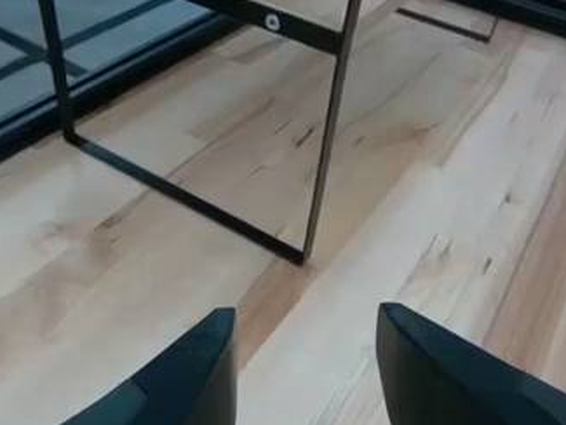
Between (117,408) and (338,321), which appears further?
(338,321)

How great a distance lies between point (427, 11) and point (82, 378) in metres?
0.56

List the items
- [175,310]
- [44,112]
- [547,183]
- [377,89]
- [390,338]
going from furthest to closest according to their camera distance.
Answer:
[377,89] → [547,183] → [44,112] → [175,310] → [390,338]

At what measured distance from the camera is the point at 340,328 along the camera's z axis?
315 millimetres

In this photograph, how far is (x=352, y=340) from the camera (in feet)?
1.02

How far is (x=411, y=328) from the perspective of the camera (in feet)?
0.31

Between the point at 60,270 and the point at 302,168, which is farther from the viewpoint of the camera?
the point at 302,168

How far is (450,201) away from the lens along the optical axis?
1.348ft

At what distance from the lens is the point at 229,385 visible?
0.290ft

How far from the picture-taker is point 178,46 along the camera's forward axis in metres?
0.51

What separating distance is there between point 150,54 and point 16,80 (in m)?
1.75

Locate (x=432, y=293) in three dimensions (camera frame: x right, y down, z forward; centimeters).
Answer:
(9.0, 4.9, 34.3)

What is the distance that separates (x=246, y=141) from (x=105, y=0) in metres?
2.42

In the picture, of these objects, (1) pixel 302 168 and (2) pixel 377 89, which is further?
(2) pixel 377 89

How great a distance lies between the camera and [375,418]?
27.7 centimetres

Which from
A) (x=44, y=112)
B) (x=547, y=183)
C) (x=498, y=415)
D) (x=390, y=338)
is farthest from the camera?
(x=547, y=183)

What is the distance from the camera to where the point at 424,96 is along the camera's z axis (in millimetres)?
517

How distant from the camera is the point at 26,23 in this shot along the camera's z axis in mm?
2288

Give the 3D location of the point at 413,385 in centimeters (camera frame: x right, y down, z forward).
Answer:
(2.0, 2.7, 8.7)

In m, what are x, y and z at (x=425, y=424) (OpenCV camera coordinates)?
(0.021, 0.031, 0.083)

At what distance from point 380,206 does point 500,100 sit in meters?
0.21

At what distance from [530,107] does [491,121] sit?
2.08 inches

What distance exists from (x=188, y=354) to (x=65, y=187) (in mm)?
322
